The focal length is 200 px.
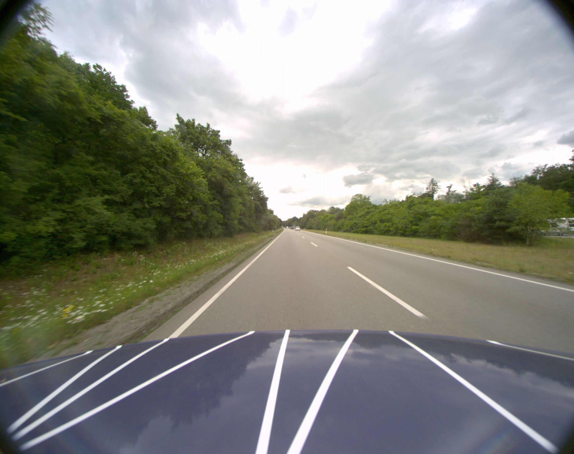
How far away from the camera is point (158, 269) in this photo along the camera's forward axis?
27.9ft

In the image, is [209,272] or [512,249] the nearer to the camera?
[209,272]

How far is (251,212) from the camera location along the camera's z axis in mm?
34013

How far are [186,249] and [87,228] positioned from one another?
564 cm

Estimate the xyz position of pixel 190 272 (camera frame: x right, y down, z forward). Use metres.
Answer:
(-3.70, 1.64, 7.61)

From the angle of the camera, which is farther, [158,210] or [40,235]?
[158,210]

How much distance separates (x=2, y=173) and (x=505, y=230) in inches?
1154

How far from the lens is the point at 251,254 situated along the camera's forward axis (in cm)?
1278

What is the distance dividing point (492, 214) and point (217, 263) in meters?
22.4

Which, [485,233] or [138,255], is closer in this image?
[138,255]

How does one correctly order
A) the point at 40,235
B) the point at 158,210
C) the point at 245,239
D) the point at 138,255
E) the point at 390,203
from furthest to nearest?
the point at 390,203, the point at 245,239, the point at 158,210, the point at 138,255, the point at 40,235

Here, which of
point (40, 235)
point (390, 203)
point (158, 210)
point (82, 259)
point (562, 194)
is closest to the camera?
point (40, 235)

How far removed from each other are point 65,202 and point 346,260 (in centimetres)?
1052

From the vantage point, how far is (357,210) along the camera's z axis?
209 ft

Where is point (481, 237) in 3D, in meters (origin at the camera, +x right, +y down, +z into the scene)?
(18.87, 0.85, 19.66)

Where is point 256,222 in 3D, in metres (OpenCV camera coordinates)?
(-6.67, -1.50, 42.28)

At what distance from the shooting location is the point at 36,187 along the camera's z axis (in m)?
5.67

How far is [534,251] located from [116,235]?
2497 centimetres

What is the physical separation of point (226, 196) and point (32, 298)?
57.8ft

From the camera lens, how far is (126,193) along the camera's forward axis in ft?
26.8

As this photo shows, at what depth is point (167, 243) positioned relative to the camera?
1220 cm

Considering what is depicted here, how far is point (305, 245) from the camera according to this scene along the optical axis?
17883 millimetres

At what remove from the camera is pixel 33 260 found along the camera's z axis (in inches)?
206
